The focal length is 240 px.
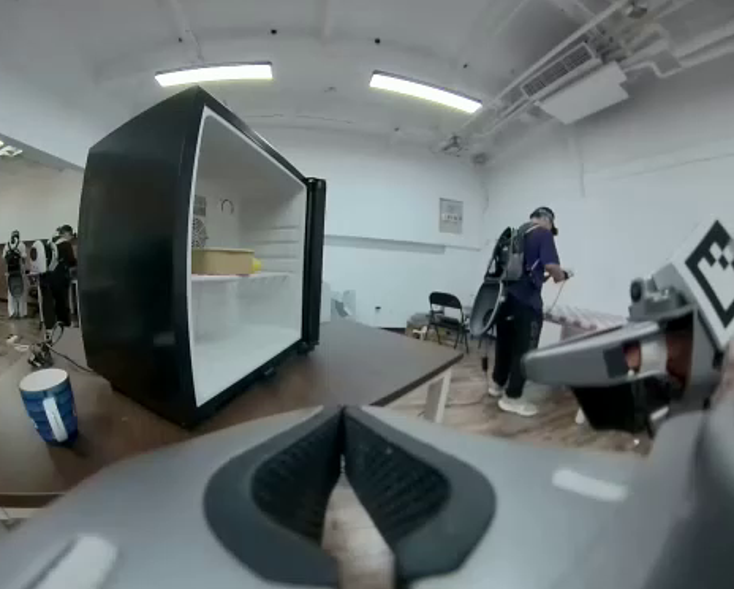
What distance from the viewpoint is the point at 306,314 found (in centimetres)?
66.4

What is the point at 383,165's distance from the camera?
12.214 ft

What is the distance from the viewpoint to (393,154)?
373.5cm

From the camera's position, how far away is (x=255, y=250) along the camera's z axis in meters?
0.644

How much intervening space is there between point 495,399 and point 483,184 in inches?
153.80

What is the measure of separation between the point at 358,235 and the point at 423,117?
2.118m

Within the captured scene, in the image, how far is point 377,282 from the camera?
3.964m

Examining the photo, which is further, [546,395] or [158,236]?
[546,395]

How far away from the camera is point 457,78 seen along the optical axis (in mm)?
2238

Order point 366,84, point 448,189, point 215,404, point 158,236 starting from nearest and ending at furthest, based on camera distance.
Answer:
point 158,236 → point 215,404 → point 366,84 → point 448,189

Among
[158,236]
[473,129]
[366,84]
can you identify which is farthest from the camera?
[473,129]

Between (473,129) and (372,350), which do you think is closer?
(372,350)

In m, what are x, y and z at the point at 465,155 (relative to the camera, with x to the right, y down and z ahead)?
(1.913, -2.569, 4.024)

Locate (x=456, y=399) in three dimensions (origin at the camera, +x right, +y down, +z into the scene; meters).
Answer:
(0.781, 0.901, 1.945)

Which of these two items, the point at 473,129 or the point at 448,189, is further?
the point at 448,189

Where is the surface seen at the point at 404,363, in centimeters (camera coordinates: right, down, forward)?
(10.8, 19.7, 67.6)

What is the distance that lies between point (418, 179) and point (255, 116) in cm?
287.8

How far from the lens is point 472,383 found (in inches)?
89.00

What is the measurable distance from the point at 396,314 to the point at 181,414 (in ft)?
12.845

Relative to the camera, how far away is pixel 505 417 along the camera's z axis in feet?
5.515

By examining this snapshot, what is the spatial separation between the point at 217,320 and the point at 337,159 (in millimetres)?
3730

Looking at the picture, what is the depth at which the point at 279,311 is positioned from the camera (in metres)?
0.656

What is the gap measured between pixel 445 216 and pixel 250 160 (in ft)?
13.662
